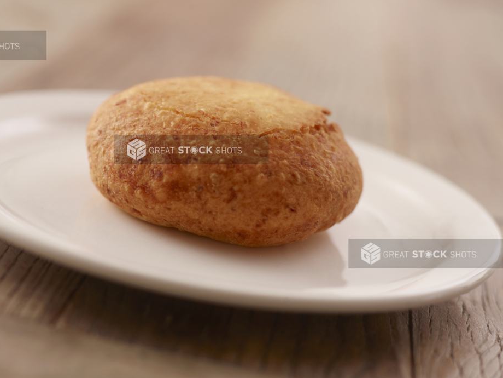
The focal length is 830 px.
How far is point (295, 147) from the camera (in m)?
0.264
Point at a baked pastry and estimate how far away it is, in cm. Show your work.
Position in the image: (226, 189)
Edges: (87, 136), (361, 184)
Apparent size = √((361 - 87)² + (184 - 136)²) = 278 px
Physical size ≈ 8.8 cm
Distance = focal length × physical size / apparent size = 830 × 8.8 / 278 = 26.3 cm
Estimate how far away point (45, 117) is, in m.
0.328
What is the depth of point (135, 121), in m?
0.269
